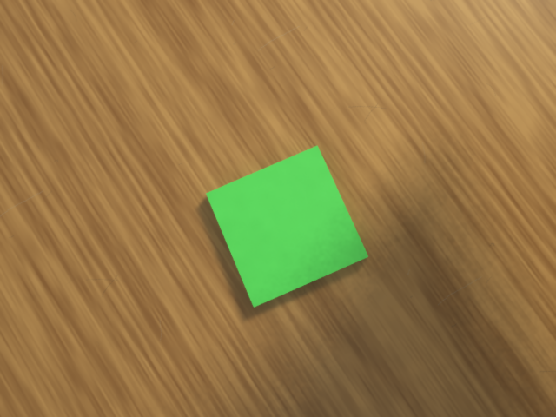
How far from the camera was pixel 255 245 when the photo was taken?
251 mm

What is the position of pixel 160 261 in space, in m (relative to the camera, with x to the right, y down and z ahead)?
(-0.060, 0.027, 0.256)

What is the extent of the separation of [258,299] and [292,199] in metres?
0.052

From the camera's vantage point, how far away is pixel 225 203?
25.4 cm

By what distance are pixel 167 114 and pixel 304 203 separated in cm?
8.7

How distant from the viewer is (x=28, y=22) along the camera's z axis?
27.5cm

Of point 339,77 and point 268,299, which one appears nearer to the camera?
point 268,299

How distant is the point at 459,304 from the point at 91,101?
216 mm

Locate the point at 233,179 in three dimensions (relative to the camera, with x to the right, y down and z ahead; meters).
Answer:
(-0.023, -0.015, 0.261)

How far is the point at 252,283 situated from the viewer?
24.8 cm

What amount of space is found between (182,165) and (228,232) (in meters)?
0.044

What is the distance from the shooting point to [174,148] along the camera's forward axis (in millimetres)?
264

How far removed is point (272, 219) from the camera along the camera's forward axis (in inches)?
9.93

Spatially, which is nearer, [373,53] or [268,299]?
[268,299]

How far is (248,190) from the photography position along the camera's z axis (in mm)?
255

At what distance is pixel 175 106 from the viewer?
26.7 centimetres
